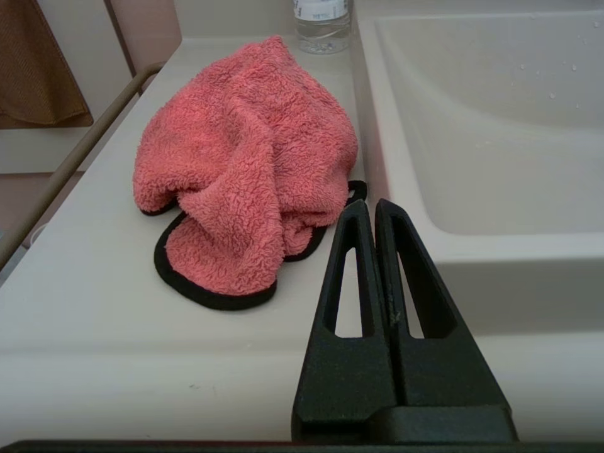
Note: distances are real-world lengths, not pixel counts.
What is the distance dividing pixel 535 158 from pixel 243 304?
0.356m

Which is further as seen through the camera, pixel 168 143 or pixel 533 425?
pixel 168 143

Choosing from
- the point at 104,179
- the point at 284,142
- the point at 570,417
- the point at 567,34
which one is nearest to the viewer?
the point at 570,417

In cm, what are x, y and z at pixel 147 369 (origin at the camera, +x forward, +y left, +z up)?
(19.3, 7.1, -6.6)

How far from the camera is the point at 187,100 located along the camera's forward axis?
26.0 cm

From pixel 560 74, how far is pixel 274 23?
0.356m

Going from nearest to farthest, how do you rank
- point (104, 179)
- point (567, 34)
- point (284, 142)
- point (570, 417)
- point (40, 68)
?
point (570, 417) < point (284, 142) < point (104, 179) < point (567, 34) < point (40, 68)

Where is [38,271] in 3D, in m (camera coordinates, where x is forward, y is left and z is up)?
(0.253, 0.156, -0.027)

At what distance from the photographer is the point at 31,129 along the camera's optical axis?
69.2 cm

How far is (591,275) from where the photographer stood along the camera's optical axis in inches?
6.52

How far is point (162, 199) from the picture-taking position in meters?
0.266

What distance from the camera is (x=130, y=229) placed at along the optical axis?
276 millimetres

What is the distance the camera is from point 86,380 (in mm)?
194

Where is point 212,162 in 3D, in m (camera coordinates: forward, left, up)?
(0.242, 0.051, 0.037)

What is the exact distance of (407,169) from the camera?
0.686ft

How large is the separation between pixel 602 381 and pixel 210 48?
0.538 m

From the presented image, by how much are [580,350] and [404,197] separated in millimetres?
111

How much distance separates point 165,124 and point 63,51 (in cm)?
43.9

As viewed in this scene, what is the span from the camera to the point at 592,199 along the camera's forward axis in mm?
362

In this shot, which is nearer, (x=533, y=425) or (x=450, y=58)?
(x=533, y=425)

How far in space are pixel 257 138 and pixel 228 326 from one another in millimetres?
99

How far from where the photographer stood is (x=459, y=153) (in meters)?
0.410

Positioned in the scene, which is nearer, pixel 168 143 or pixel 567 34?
pixel 168 143
